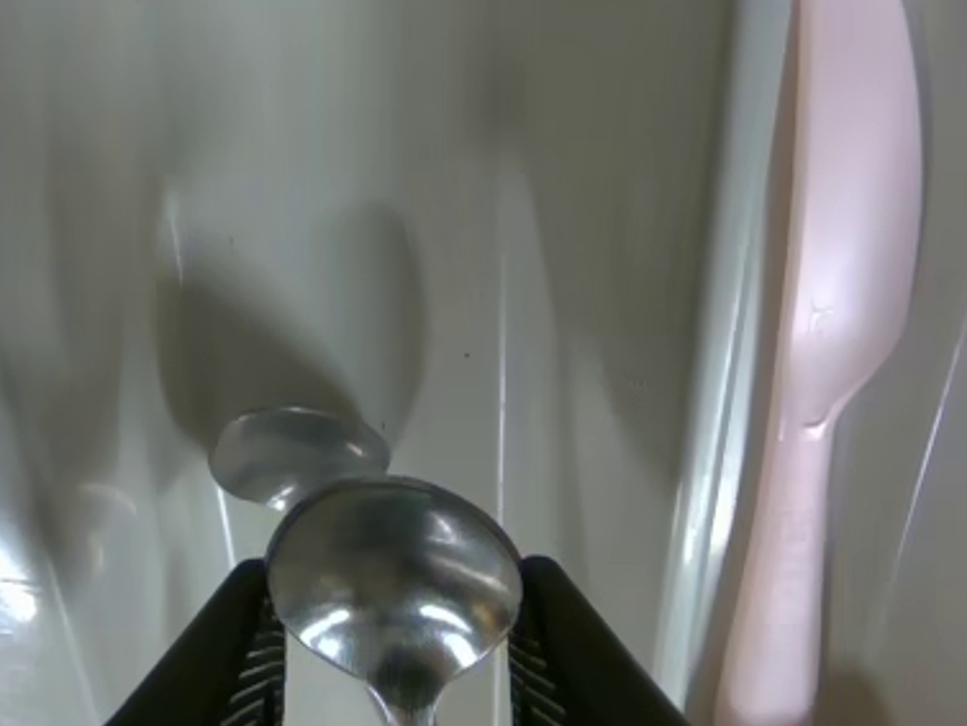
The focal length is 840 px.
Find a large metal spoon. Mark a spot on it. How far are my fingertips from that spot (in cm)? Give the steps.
Where the fingertips would meet: pixel (397, 601), depth: about 9.5 cm
Large metal spoon: pixel (393, 578), depth: about 8.5 cm
Ahead = object depth - fingertip depth = 8.5 - 9.5 = -1.0 cm
Right of the fingertips: about 0.0 cm
Down from the fingertips: about -0.6 cm
Total distance = sqrt(ahead^2 + right^2 + down^2) = sqrt((-1.0)^2 + 0.0^2 + (-0.6)^2) = 1.2 cm
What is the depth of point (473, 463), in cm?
14.9
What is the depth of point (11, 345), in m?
0.133
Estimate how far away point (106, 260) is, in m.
0.128
